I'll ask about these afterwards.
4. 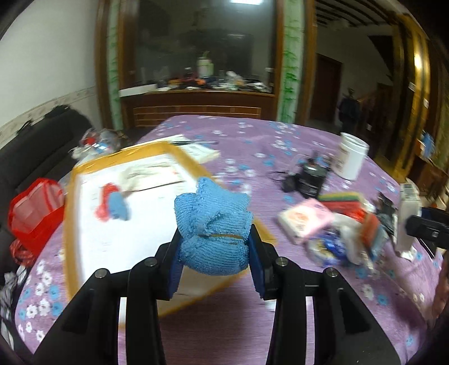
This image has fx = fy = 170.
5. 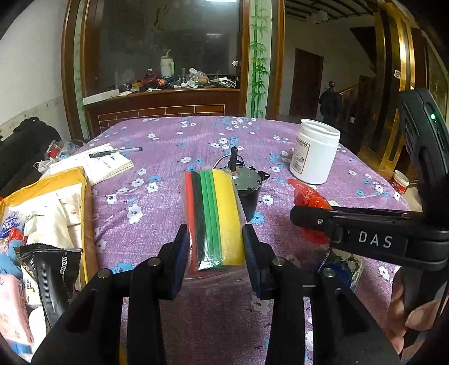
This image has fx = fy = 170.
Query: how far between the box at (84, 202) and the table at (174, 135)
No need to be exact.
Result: Roughly 334 millimetres.
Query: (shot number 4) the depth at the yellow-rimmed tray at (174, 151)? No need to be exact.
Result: Roughly 359 millimetres.
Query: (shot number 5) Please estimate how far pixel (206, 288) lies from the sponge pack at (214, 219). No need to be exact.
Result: Roughly 81 millimetres.
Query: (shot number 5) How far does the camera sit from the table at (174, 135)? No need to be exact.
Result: Roughly 461 millimetres.
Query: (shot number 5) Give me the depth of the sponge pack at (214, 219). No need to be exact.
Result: Roughly 113 millimetres.
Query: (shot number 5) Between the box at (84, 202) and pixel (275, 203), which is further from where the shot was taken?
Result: Pixel (275, 203).
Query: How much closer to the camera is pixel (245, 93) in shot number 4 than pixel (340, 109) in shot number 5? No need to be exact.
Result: 1113 millimetres.
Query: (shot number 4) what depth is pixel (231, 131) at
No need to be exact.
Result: Roughly 574 millimetres.
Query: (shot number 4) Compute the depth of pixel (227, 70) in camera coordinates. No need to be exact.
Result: Roughly 1142 millimetres.
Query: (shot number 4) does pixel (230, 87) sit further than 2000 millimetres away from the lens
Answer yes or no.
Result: No.
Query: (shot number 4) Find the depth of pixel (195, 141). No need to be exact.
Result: Roughly 485 millimetres.
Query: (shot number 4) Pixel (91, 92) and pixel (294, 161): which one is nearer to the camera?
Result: Pixel (294, 161).
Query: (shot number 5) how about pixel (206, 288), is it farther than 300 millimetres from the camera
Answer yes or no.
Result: No.
